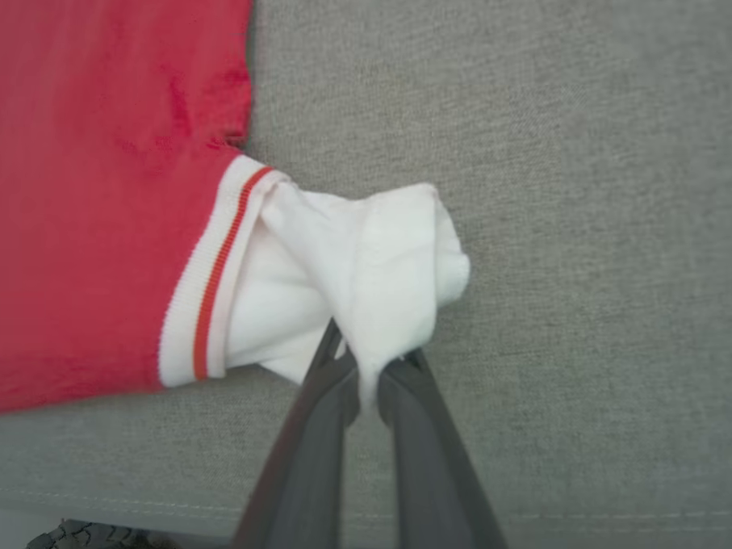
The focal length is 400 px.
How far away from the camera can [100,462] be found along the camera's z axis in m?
0.17

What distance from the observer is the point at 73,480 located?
6.81 inches

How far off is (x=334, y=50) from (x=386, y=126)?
0.04 m

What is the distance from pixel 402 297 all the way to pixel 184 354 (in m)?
0.07

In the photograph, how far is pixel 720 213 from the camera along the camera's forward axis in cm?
11.0

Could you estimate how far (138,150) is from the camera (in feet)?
0.52

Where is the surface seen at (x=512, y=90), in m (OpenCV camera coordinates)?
(0.048, -0.059, 0.128)

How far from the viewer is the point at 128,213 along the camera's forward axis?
14.9 cm

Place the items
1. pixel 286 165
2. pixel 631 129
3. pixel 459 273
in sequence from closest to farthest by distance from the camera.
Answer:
pixel 459 273 → pixel 631 129 → pixel 286 165

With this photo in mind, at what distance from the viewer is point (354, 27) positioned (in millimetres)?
148

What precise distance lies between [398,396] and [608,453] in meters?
0.08

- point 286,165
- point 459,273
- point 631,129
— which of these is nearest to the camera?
point 459,273

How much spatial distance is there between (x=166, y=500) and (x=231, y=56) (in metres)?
0.18

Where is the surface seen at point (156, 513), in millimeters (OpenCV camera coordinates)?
(-86, 99, 160)

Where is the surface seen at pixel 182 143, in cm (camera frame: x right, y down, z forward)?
(-7.1, -5.1, 15.0)

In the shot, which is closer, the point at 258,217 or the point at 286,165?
the point at 258,217

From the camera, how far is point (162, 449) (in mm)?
157

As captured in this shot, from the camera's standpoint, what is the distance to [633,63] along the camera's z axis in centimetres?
12.0

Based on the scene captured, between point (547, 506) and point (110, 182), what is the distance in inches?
7.64

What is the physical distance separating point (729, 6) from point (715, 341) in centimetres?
10.0

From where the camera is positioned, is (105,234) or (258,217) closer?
(258,217)

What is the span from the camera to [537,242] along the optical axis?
0.12 m
